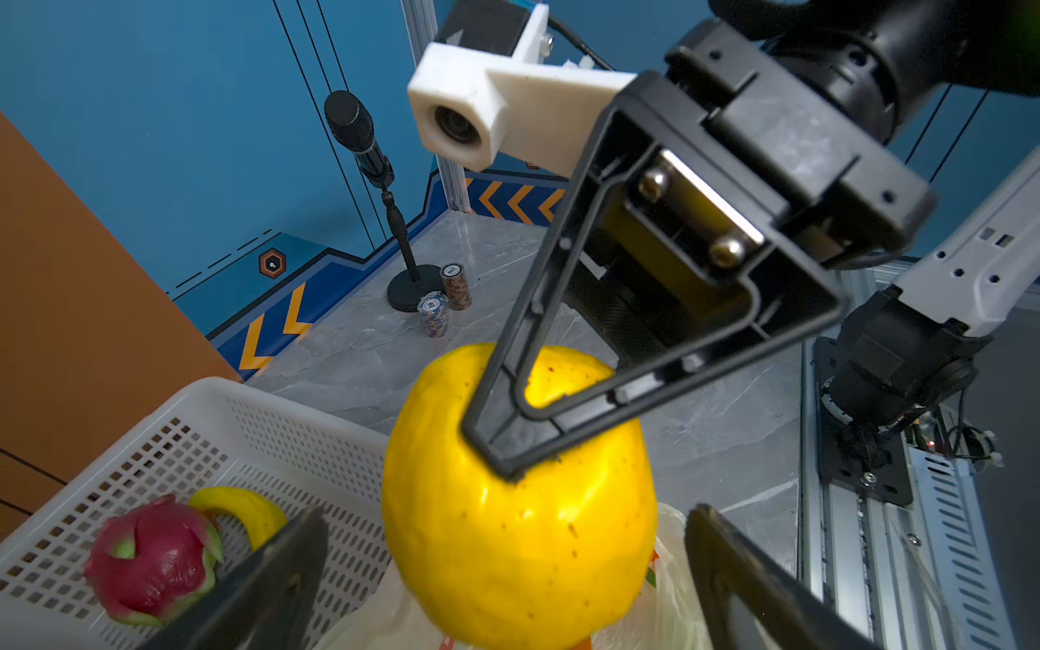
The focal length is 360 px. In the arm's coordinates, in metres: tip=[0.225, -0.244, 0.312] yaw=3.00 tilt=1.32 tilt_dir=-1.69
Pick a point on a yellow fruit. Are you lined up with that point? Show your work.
Yellow fruit: at (518, 540)
Where the gripper would land if lowered vertically: (504, 529)
Offset right in the image: about 0.005 m
Offset up in the image: about -0.010 m
Image right, in the arm's axes = (cos(yaw), sin(yaw)) = (cos(3.00), sin(3.00)) = (-0.990, 0.141)
Image up, in the arm's axes = (-sin(yaw), cos(yaw)) = (-0.141, -0.990)
Move = offset right * image right + offset up * image up = 0.005 * (-0.990, 0.141) + (-0.010) * (-0.141, -0.990) = (-0.004, 0.011) m
New position = tip + move = (0.225, -0.244) + (-0.004, 0.011) = (0.221, -0.233) m
Distance to move = sqrt((-0.004)^2 + 0.011^2) = 0.012 m
Lined up (within 0.02 m)? 0.012 < 0.02, so yes
